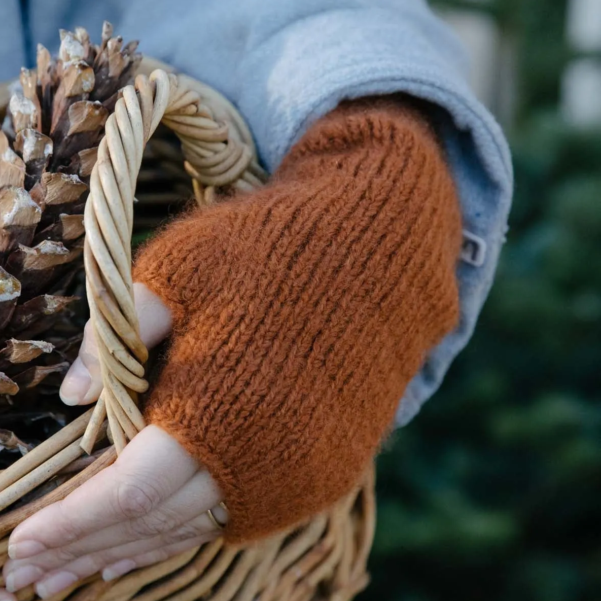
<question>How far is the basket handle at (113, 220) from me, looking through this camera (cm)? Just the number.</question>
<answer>42.4</answer>
